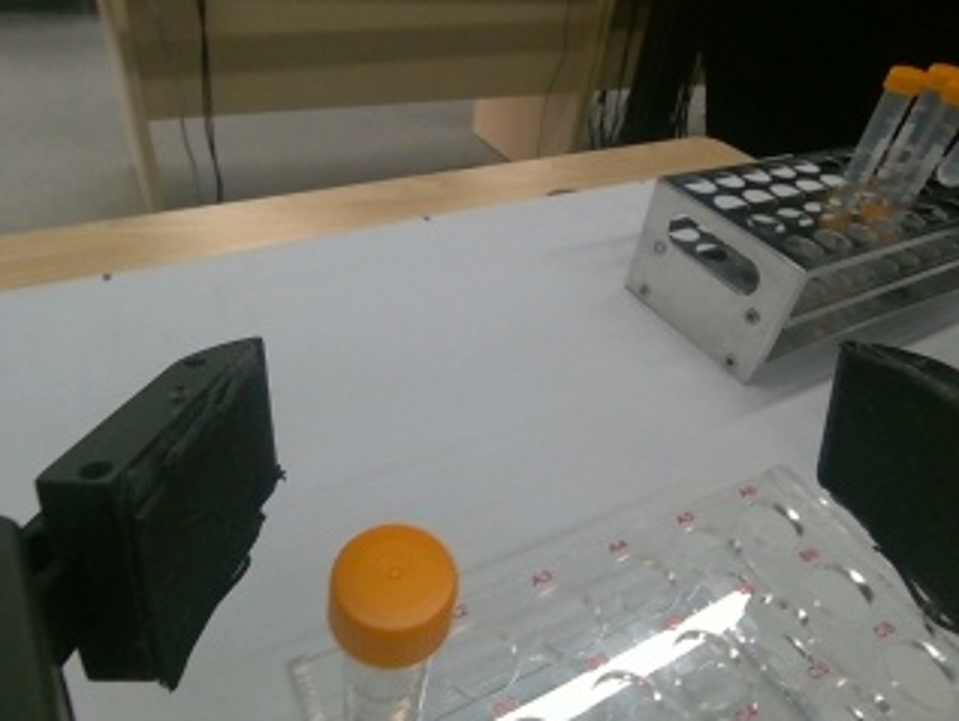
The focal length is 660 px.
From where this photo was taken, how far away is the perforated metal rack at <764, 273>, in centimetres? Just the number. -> 32.1
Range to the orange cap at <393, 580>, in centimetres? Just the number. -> 10.5
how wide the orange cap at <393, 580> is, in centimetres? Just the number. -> 1.9
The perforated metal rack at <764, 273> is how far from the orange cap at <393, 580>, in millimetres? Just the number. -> 277
